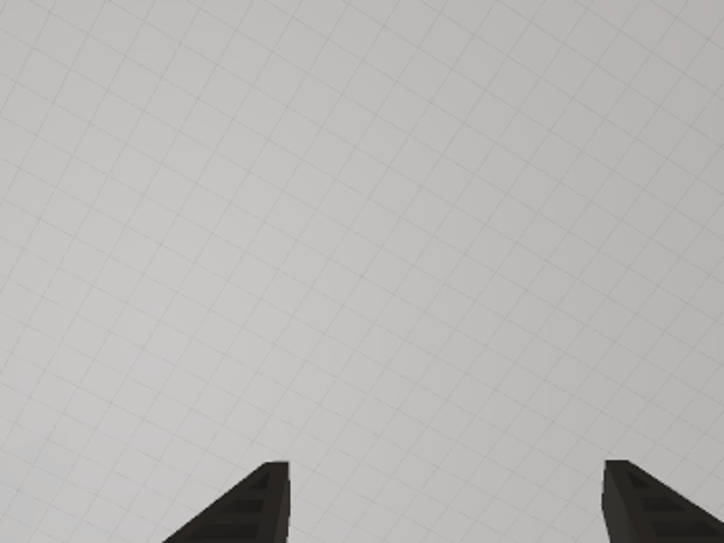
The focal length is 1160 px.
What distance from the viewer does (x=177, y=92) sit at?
0.313m

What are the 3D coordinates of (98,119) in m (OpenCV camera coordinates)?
(-0.071, -0.041, 0.317)

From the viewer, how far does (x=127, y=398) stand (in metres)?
0.350

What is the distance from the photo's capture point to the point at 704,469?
356 millimetres

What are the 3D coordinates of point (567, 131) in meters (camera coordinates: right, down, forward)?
(0.056, -0.038, 0.315)

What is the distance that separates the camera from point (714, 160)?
0.317 meters

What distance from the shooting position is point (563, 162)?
31.9 centimetres

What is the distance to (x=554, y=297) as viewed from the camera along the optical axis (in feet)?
1.097

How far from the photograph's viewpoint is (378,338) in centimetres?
34.0

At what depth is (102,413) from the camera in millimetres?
352

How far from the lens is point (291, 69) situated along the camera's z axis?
31.0 cm
